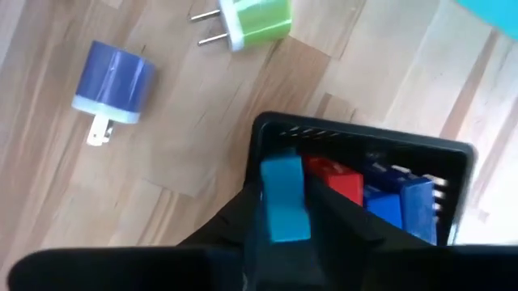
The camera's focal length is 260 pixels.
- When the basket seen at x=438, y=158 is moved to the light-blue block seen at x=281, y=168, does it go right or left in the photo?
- left
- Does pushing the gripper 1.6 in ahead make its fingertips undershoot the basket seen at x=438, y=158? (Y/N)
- N
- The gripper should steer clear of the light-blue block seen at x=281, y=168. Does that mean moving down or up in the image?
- down
